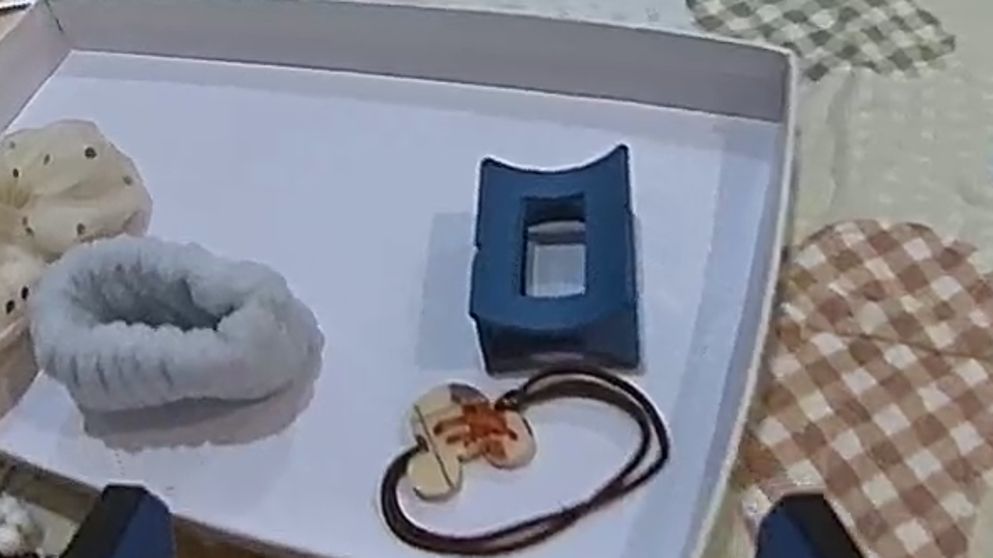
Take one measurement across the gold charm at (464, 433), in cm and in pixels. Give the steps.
True size ≈ 3.3 cm
Edges: (410, 456), (516, 412)
Size in pixels = √((516 - 410)² + (456 - 412)²) = 115 px
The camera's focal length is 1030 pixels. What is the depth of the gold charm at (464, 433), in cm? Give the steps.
Depth = focal length × true size / size in pixels = 1030 × 3.3 / 115 = 29.6 cm
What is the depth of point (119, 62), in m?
0.454
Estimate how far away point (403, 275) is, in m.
0.339
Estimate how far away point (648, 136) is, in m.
0.364
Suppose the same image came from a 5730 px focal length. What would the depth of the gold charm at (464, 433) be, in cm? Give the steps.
Depth = focal length × true size / size in pixels = 5730 × 3.3 / 115 = 164.4 cm
